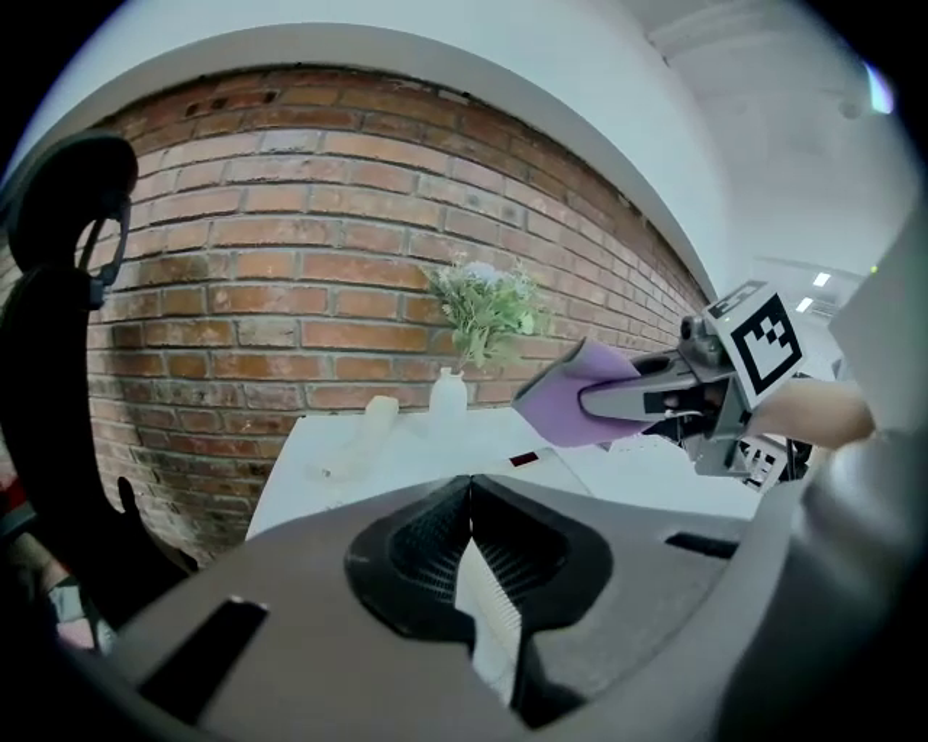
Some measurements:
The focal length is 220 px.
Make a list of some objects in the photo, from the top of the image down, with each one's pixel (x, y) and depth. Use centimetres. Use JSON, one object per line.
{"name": "green flower bouquet", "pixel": [487, 307], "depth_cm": 32.8}
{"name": "white vase", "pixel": [448, 399], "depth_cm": 33.9}

